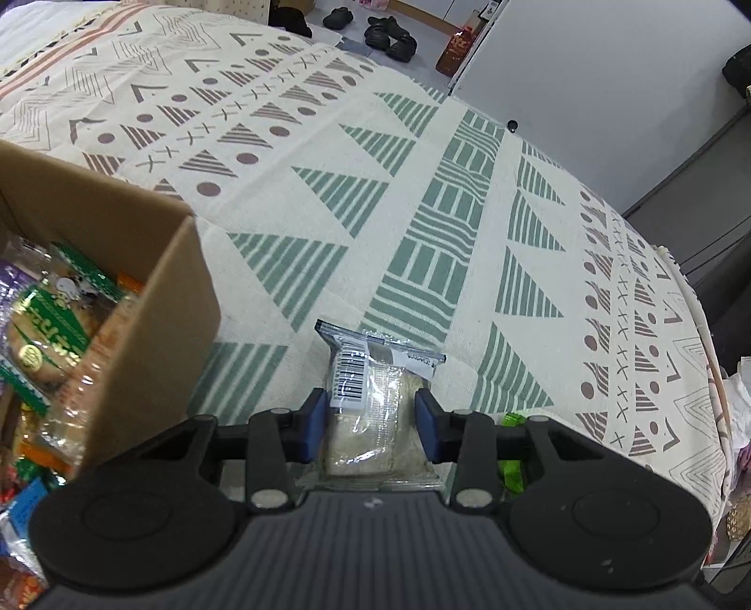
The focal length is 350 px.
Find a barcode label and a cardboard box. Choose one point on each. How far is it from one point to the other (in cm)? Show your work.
Barcode label: at (350, 367), depth ≈ 14.6 cm
Cardboard box: at (141, 233), depth ≈ 10.0 cm
Offset in the image plane ≈ 8.7 cm
Depth offset = 14.6 - 10.0 = 4.6 cm
Total distance = √(offset in the image plane² + depth offset²) = √(8.7² + 4.6²) = 9.8 cm
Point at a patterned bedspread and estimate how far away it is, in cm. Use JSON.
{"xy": [348, 195], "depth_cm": 24.6}
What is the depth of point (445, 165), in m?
0.30
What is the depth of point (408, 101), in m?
0.33
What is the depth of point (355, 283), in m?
0.21
